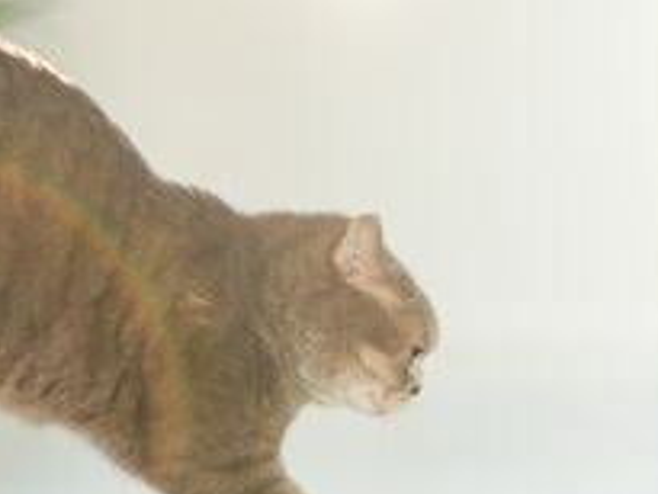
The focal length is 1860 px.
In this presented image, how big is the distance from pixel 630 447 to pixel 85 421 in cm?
136

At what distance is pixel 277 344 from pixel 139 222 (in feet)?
0.49

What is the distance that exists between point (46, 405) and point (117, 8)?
3580mm

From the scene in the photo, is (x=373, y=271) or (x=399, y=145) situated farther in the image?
(x=399, y=145)

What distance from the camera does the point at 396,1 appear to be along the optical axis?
16.4 ft

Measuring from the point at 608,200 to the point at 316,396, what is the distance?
361 cm

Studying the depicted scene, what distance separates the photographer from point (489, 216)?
4.98 m

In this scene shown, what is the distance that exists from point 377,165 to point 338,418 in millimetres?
1808

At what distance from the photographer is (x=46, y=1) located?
15.9 ft

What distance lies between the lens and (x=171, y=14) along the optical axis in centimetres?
497

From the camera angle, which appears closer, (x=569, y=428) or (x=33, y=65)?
(x=33, y=65)

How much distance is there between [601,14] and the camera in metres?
5.06

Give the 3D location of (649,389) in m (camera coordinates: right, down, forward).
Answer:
(0.62, 0.28, 3.73)

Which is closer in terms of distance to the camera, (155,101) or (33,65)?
(33,65)

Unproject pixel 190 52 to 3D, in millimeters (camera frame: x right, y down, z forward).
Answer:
(-368, -520, 4970)

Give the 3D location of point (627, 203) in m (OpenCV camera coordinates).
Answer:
(0.78, -0.12, 5.03)

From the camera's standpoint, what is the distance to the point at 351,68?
498 cm

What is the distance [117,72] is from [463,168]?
955 millimetres

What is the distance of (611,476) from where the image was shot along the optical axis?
2348mm

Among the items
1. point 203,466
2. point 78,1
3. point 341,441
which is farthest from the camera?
point 78,1

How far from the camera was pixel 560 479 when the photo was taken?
231cm

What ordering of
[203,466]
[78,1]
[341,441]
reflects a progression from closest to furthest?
1. [203,466]
2. [341,441]
3. [78,1]

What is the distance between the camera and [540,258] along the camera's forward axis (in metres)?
5.00
